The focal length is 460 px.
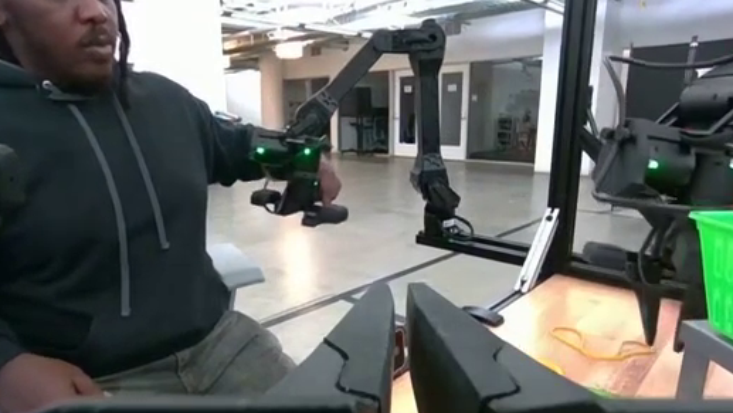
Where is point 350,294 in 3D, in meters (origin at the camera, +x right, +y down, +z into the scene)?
(-0.103, 0.569, 2.922)

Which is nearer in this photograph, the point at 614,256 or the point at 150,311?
the point at 614,256

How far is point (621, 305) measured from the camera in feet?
2.080

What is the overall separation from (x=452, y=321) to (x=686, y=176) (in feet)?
1.534

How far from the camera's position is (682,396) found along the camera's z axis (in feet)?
0.806

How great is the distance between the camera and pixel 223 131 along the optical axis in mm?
685

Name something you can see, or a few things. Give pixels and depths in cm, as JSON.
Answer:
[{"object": "seated person", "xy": [82, 209], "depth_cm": 51.3}]

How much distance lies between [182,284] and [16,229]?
0.653 ft

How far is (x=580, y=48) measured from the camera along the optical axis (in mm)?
676

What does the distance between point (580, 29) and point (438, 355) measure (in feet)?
2.371

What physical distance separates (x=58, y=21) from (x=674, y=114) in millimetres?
660

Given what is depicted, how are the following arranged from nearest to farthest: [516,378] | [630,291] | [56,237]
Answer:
1. [516,378]
2. [56,237]
3. [630,291]

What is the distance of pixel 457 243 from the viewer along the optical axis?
36.59 inches

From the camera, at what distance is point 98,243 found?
52.4 centimetres

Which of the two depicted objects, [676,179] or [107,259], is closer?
[676,179]

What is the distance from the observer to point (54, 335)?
510 mm

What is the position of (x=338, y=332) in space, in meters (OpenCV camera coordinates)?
(-0.005, 0.021, 0.076)

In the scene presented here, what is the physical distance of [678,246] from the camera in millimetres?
453
